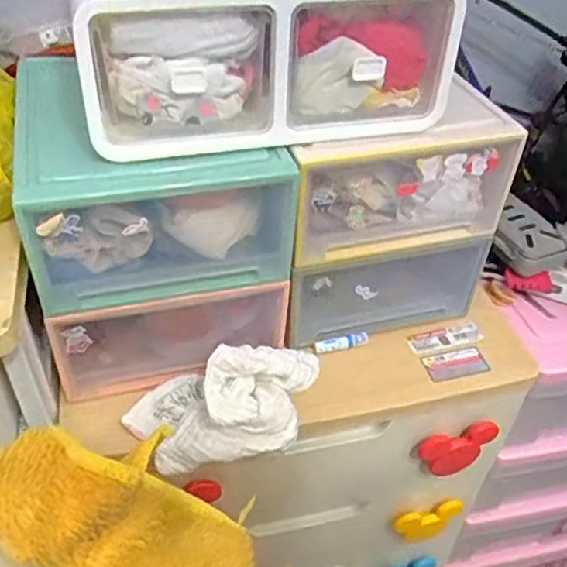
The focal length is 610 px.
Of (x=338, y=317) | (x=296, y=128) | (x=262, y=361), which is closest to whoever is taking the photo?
(x=296, y=128)

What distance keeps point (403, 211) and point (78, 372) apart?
390 mm

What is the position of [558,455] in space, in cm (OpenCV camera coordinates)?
(40.7, 25.5, 90.9)

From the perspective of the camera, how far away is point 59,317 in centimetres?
58.0

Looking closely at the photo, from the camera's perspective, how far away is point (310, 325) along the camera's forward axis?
0.721 m

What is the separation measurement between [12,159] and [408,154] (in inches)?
14.70

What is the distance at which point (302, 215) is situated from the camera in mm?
605

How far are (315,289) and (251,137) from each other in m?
0.194

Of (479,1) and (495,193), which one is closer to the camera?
(495,193)

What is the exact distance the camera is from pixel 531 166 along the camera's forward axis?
3.061ft

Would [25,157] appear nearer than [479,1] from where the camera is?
Yes

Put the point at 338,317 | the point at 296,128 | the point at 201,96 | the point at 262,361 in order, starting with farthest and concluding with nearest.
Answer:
the point at 338,317
the point at 262,361
the point at 296,128
the point at 201,96

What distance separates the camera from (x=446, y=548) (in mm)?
993

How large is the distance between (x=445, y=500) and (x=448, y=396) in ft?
0.815

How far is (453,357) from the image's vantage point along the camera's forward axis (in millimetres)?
743

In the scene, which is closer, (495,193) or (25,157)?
(25,157)

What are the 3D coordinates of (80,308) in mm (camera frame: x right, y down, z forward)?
(-192, 24, 579)

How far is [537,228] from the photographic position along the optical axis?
0.840 m

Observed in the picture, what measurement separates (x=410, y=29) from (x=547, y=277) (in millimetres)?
452

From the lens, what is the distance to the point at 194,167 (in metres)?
0.549

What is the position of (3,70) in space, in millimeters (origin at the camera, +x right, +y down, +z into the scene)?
(-306, -233, 672)

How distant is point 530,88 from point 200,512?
89.9cm

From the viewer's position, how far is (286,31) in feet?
1.689
